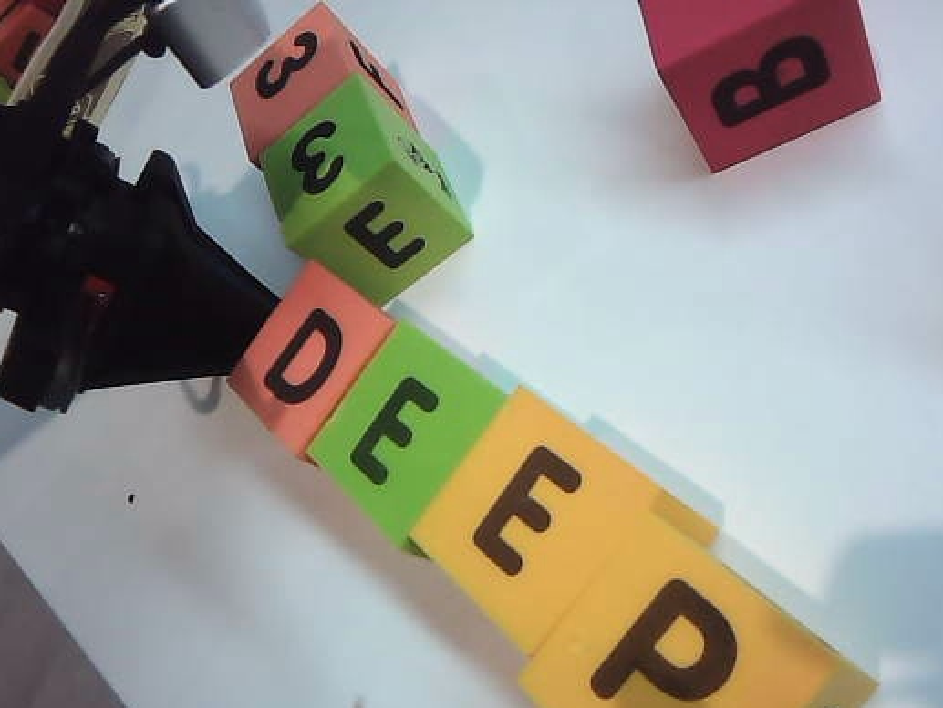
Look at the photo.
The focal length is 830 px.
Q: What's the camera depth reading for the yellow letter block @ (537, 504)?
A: 0.20 metres
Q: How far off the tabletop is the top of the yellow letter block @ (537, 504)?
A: 0.05 metres
